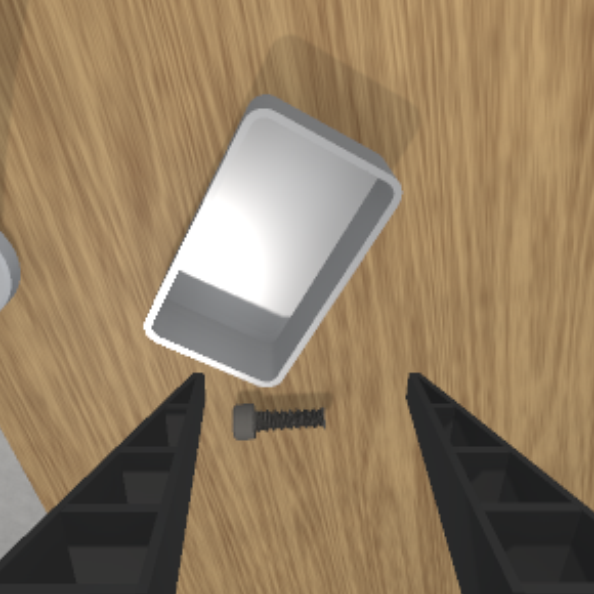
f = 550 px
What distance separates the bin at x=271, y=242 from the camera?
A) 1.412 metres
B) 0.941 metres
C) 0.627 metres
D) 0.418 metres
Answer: D) 0.418 metres
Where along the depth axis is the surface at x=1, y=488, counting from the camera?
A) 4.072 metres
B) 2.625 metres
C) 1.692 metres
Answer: C) 1.692 metres
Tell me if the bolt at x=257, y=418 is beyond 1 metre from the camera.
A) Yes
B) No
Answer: B) No
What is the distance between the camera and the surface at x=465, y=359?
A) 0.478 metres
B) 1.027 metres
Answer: A) 0.478 metres
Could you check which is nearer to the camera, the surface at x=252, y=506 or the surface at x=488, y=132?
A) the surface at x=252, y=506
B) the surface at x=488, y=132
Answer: B) the surface at x=488, y=132
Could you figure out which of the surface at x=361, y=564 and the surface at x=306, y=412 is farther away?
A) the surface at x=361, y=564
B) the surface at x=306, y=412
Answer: A) the surface at x=361, y=564
